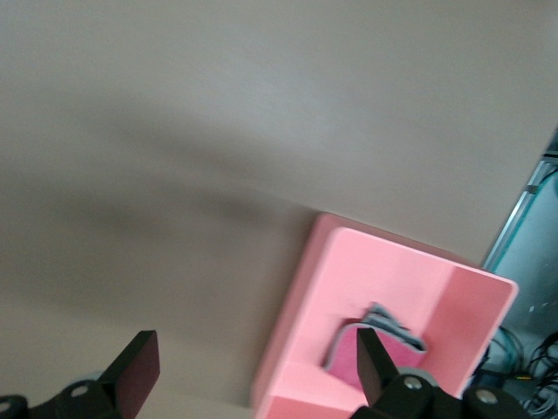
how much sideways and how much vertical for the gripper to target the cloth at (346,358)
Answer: right: 112 mm / down: 200 mm
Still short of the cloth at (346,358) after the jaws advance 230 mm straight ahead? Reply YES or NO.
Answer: YES
